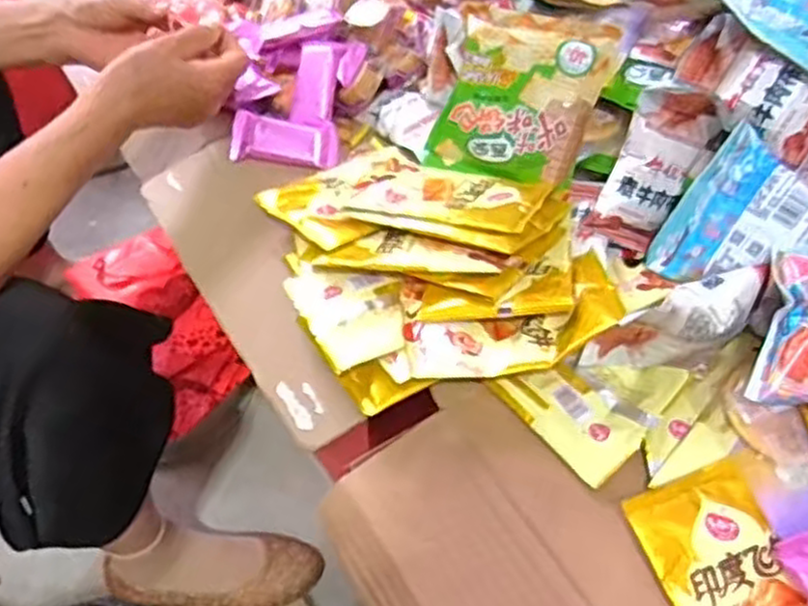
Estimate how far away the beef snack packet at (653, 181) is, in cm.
56.0
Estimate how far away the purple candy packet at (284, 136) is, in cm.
66.3
